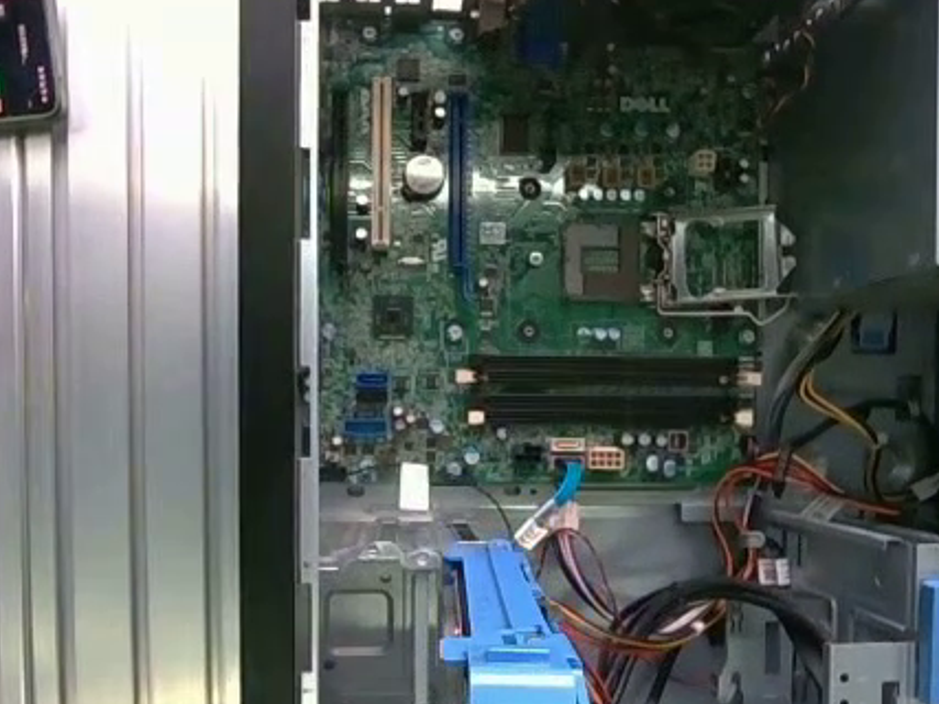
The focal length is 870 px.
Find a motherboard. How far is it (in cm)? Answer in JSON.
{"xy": [555, 240], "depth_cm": 45.8}
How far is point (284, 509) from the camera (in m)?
0.300
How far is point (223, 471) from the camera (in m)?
0.467
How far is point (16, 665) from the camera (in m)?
0.463
